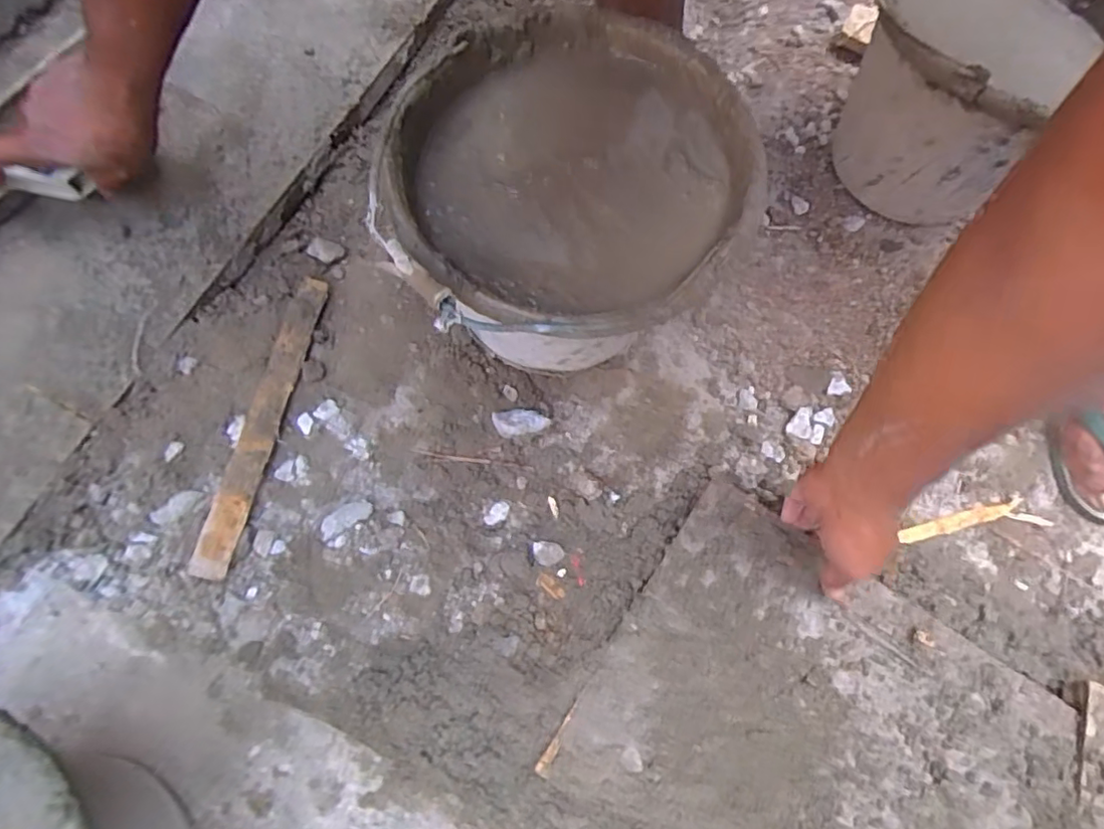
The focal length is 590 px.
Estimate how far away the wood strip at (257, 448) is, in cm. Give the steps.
Endpoints: (318, 279), (202, 579)
Physical size ~ 30.0 cm
Size in the image = sqrt((318 - 202)**2 + (579 - 279)**2) = 322 px
Distance from the camera = focal length * physical size / size in the image = 590 * 30.0 / 322 = 55.0 cm
